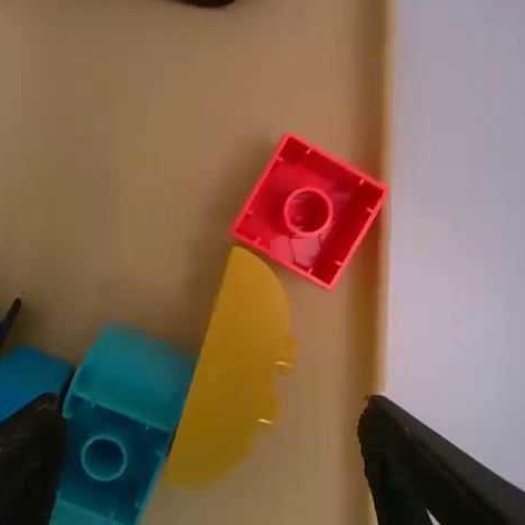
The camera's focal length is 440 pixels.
fingertip approach offset of the teal block at pixel [128, 407]:
0.020 m
Image up/down needed from the gripper axis for the tray at pixel [120, 136]:
up
the tray at pixel [120, 136] left/right from fingers:
0.029 m to the left
gripper lateral delta to the teal block at pixel [128, 407]:
0.023 m to the left
